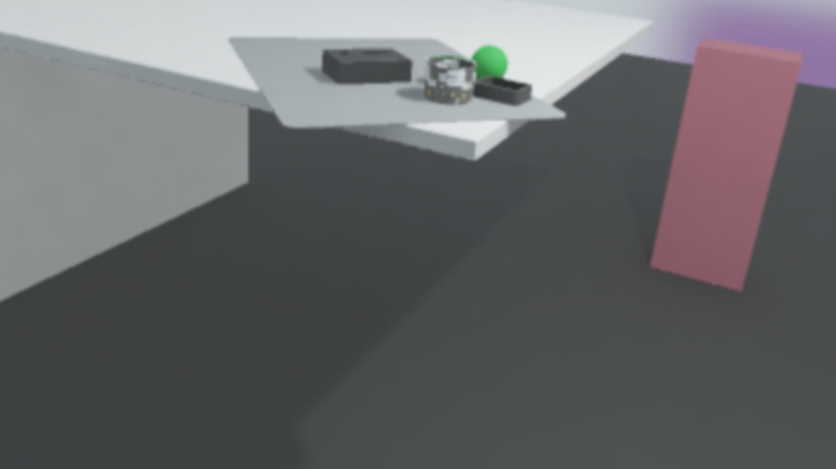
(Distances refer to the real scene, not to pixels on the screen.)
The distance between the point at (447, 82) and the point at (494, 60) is 138mm.
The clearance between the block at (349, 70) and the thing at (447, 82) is 55mm.
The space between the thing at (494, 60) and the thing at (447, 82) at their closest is 61mm.
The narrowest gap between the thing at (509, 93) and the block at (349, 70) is 102mm.
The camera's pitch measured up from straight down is 64 degrees.
